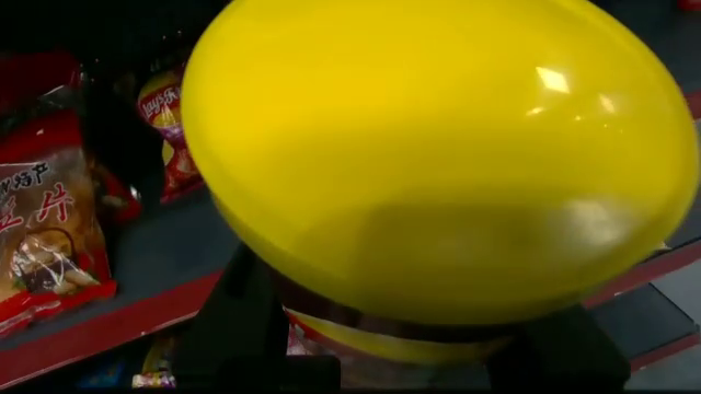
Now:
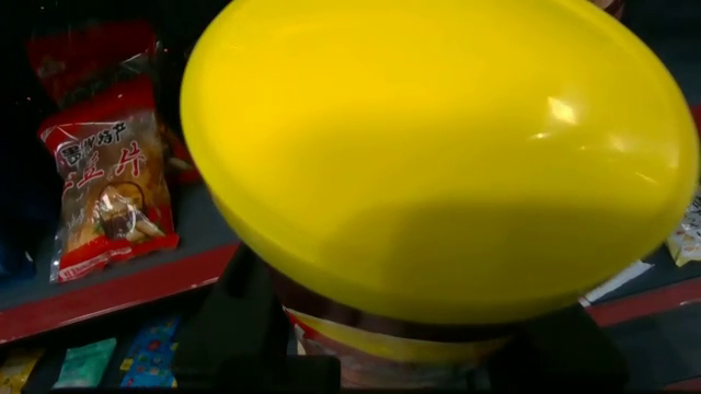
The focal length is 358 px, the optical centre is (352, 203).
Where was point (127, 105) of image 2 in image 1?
[49, 142]
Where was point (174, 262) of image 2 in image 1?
[112, 312]
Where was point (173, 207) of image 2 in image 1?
[109, 251]
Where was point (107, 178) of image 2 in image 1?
[28, 226]
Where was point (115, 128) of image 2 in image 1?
[35, 169]
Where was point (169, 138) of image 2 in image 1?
[101, 174]
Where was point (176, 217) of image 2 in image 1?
[113, 262]
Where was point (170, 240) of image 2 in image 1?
[106, 288]
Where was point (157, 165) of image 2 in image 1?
[87, 207]
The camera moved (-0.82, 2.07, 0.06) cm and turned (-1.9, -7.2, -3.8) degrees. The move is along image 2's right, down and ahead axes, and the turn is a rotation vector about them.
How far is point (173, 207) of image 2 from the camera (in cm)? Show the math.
Match in image 1: (109, 251)
Lens distortion: small
Without the rotation = (109, 251) rotated by (1.9, 7.2, 3.8) degrees = (168, 222)
Parallax in y = 222 - 207 = 15 px
Pixels from centre = 222 - 203 = 19 px
Depth = (focal length * move down - pixels from centre * move ahead) / parallax = (358 * 2.07 - 19 * 0.06) / 15 = (741.06 - 1.14) / 15 = 739.92 / 15 = 49.3 cm
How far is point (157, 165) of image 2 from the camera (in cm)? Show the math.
Match in image 1: (87, 207)
Lens distortion: small
Without the rotation = (87, 207) rotated by (1.9, 7.2, 3.8) degrees = (151, 180)
Parallax in y = 180 - 165 = 15 px
Pixels from centre = 180 - 203 = -23 px
Depth = (focal length * move down - pixels from centre * move ahead) / parallax = (358 * 2.07 - (-23) * 0.06) / 15 = (741.06 - (-1.38)) / 15 = 742.44 / 15 = 49.5 cm
